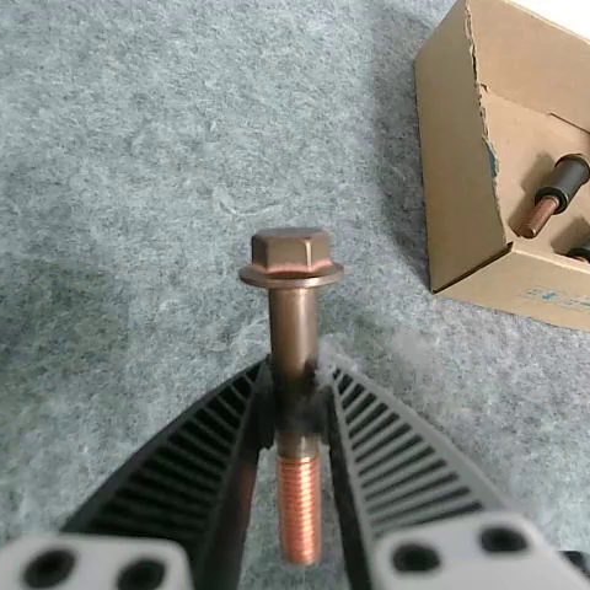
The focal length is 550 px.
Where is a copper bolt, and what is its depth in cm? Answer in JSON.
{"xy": [548, 205], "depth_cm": 29.6}
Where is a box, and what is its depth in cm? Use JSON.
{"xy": [518, 92], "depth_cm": 33.3}
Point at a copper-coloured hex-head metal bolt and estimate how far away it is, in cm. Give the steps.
Location: (569, 172)
Endpoints: (540, 186), (567, 207)
Size in the image = sqrt((567 - 540)**2 + (207 - 186)**2) = 34 px
Real size ~ 1.8 cm
Depth = focal length * real size / size in the image = 550 * 1.8 / 34 = 29.1 cm
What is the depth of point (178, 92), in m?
0.233
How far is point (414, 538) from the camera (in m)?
0.072
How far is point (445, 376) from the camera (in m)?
0.236
